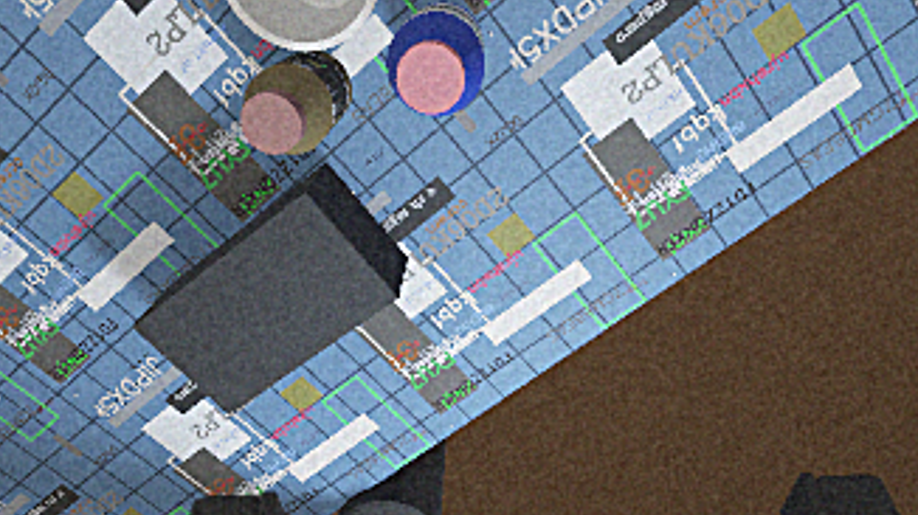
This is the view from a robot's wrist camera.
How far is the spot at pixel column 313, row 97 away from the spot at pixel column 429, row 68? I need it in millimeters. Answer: 86
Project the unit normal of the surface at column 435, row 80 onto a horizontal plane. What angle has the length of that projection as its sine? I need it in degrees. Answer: 0
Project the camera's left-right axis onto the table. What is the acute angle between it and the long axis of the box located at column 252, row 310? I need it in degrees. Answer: 37
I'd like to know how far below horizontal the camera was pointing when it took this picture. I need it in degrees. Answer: 67
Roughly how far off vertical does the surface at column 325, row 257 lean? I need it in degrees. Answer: 90
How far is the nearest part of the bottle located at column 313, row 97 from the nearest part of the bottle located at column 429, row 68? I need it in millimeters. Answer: 38
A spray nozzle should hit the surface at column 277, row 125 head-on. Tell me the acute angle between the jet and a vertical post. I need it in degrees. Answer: 0
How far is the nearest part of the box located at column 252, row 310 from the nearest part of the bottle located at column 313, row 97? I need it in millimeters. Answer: 23
